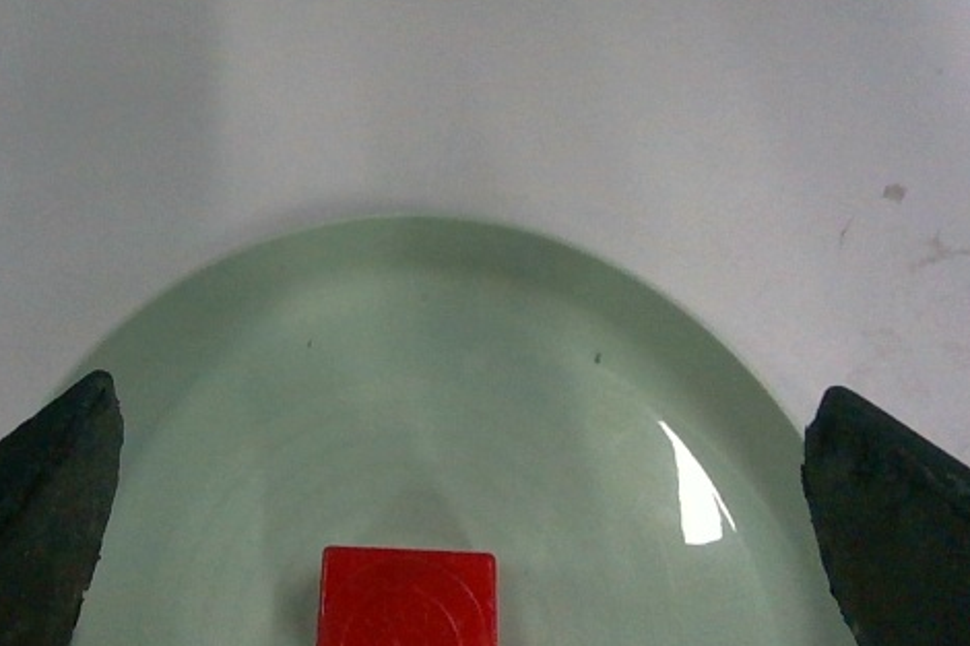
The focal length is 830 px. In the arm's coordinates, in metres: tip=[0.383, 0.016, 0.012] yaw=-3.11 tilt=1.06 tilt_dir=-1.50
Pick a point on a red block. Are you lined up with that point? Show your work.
Red block: at (407, 618)
Spot straight below the gripper: (454, 535)
Error right in the image ≈ -0.010 m
Error up in the image ≈ -0.018 m
Image right, in the arm's axes = (cos(yaw), sin(yaw)) = (cos(-3.11), sin(-3.11)) = (-1.000, -0.032)
Image up, in the arm's axes = (-sin(yaw), cos(yaw)) = (0.032, -1.000)
Move = error right · image right + error up · image up = -0.010 · (-1.000, -0.032) + (-0.018) · (0.032, -1.000) = (0.009, 0.018) m
New position = tip + move = (0.383, 0.016) + (0.009, 0.018) = (0.392, 0.034) m
Distance to move = √(0.009² + 0.018²) = 0.02012 m
Lined up (within 0.02 m)? 0.02012 ≥ 0.02, so no
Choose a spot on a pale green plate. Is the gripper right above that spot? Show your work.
Pale green plate: at (395, 304)
Spot straight below the gripper: (454, 535)
Error right in the image ≈ -0.014 m
Error up in the image ≈ 0.054 m
Image right, in the arm's axes = (cos(yaw), sin(yaw)) = (cos(-3.11), sin(-3.11)) = (-1.000, -0.032)
Image up, in the arm's axes = (-sin(yaw), cos(yaw)) = (0.032, -1.000)
Move = error right · image right + error up · image up = -0.014 · (-1.000, -0.032) + 0.054 · (0.032, -1.000) = (0.016, -0.054) m
New position = tip + move = (0.383, 0.016) + (0.016, -0.054) = (0.399, -0.038) m
Distance to move = √(0.016² + (-0.054)²) = 0.056 m
Lined up (within 0.02 m)? 0.056 ≥ 0.02, so no
